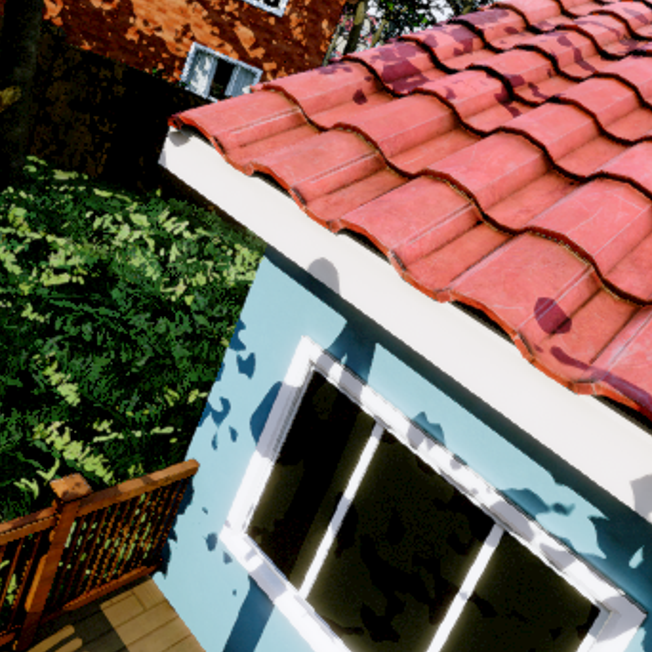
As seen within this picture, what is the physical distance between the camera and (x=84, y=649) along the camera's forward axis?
4.00 metres

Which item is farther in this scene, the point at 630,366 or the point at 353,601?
the point at 353,601

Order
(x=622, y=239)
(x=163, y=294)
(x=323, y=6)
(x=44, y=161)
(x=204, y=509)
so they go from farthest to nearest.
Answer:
(x=323, y=6)
(x=44, y=161)
(x=163, y=294)
(x=204, y=509)
(x=622, y=239)

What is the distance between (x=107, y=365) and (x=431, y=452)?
579 centimetres

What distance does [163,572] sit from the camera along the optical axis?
4.43 meters

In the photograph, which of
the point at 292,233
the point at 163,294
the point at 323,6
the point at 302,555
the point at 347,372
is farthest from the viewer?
the point at 323,6

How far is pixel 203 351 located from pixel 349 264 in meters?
6.82

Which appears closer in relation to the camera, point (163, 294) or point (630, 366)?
point (630, 366)

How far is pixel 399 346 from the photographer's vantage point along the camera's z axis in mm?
3042

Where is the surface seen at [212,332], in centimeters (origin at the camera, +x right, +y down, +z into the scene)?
(-161, 3, 944)

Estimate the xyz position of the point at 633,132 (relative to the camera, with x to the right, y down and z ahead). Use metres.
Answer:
(1.59, -0.99, 2.85)

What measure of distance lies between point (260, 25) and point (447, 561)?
54.9ft

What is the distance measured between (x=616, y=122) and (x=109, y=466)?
522 centimetres

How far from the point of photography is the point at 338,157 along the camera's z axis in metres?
2.61

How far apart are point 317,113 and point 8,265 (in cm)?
701

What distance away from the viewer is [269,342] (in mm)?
3630

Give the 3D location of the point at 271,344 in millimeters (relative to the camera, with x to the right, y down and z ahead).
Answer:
(-290, 80, 3622)

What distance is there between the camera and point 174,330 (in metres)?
8.64

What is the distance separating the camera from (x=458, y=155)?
8.49ft

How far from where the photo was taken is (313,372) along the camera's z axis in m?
3.45

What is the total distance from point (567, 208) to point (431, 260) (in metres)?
0.61

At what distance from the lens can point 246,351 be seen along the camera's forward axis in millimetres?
3761

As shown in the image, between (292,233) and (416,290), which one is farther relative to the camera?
(292,233)
